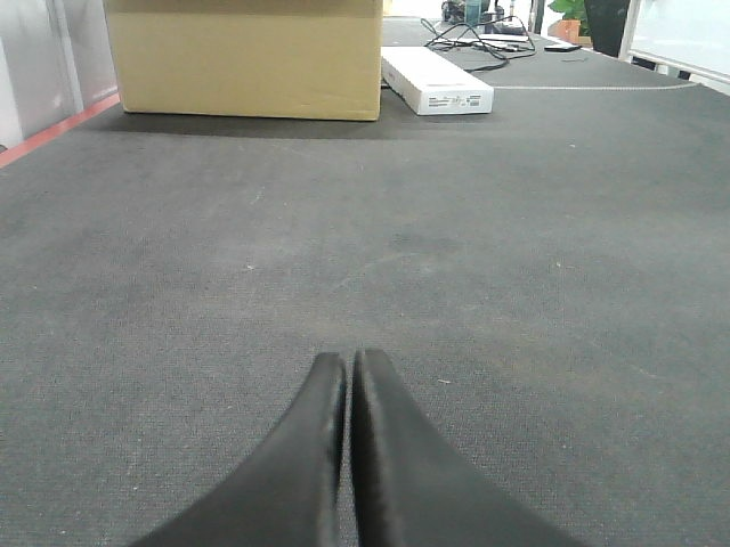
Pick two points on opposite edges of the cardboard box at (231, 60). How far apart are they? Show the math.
Physical size ≈ 45.1 cm
Edge pixels: (113, 60), (380, 60)
Apparent size = 380 − 113 = 267 px
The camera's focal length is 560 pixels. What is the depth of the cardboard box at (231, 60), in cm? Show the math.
Distance from the camera = focal length × physical size ÷ apparent size = 560 × 45.1 ÷ 267 = 94.6 cm
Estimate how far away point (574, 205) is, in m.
0.644
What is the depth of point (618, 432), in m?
0.330
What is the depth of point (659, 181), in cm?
72.1
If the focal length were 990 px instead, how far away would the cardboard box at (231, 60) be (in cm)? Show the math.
Distance from the camera = focal length × physical size ÷ apparent size = 990 × 45.1 ÷ 267 = 167.2 cm
